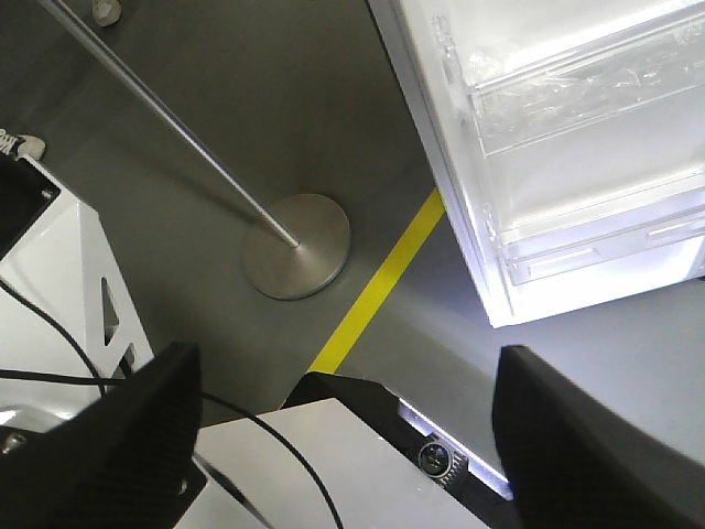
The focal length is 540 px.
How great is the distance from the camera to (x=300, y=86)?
161.5cm

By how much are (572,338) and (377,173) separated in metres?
0.600

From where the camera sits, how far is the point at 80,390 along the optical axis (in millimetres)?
437

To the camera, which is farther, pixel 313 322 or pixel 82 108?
pixel 82 108

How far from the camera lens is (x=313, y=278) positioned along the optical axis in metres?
1.269

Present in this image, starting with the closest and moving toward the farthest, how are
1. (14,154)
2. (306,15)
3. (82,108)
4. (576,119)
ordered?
(14,154) → (576,119) → (306,15) → (82,108)

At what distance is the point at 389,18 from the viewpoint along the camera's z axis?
0.442 meters

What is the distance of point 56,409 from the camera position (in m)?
0.428

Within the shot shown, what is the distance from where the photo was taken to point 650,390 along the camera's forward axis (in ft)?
3.037

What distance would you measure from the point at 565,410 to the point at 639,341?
99.9 centimetres

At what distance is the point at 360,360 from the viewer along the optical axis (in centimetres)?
113.7

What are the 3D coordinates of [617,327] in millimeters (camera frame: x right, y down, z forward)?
(471, 142, 986)

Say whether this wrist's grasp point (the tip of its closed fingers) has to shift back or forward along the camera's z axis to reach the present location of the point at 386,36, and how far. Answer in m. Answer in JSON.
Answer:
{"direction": "forward", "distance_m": 0.342}

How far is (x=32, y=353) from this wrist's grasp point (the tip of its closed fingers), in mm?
434

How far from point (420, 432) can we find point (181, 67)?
5.088 ft

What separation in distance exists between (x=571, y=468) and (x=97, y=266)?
50.1 cm

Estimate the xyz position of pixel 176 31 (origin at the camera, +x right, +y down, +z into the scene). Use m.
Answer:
(-0.669, -0.817, 2.045)

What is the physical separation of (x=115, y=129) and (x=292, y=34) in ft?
2.418

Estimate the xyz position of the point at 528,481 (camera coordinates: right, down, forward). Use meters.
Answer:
(0.032, 0.043, 0.103)

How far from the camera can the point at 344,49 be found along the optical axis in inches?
63.42

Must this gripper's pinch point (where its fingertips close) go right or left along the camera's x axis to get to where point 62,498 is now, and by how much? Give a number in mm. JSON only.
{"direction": "left", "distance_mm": 34}

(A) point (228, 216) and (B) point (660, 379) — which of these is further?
(A) point (228, 216)

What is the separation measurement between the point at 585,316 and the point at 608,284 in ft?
0.603

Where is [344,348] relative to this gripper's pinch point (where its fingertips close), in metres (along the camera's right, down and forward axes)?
(-0.024, 0.186, 1.054)

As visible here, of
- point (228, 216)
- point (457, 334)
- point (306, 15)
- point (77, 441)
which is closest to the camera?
point (77, 441)

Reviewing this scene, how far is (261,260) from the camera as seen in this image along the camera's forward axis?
136.2 centimetres

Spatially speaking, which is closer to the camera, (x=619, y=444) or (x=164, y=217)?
(x=619, y=444)
